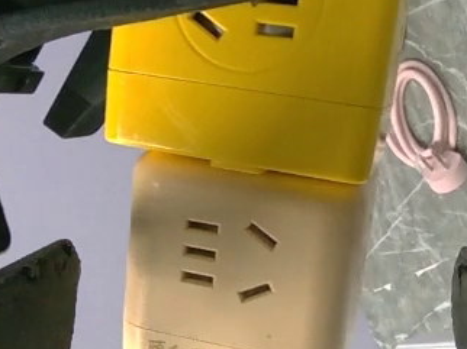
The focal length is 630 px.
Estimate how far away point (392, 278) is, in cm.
70.4
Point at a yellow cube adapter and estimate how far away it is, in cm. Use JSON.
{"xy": [248, 89], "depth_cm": 12.9}
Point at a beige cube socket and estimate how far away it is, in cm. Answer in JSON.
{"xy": [248, 241], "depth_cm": 14.2}
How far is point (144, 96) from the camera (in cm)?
13.4
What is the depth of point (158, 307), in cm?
15.1
